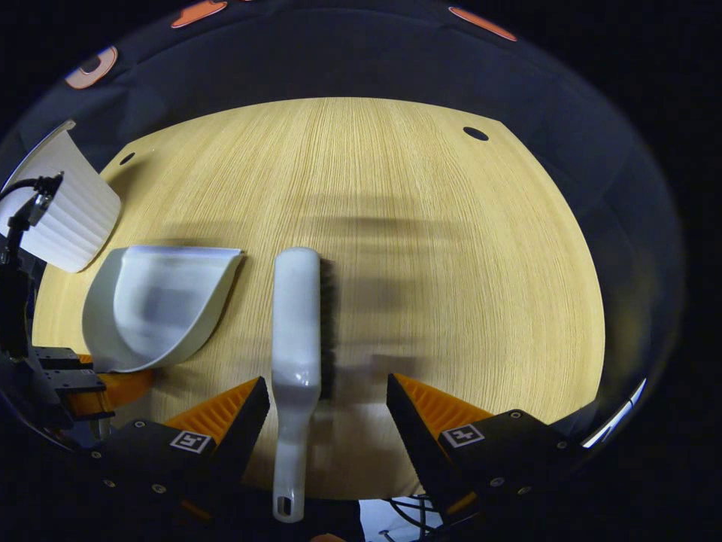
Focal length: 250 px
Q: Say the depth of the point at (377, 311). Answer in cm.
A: approx. 18.7 cm
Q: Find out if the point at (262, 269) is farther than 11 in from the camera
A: no
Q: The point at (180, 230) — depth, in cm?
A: approx. 20.5 cm
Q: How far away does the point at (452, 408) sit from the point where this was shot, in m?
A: approx. 0.092 m
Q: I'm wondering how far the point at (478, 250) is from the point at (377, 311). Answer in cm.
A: approx. 12.3 cm
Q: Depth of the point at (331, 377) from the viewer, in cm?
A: approx. 16.4 cm
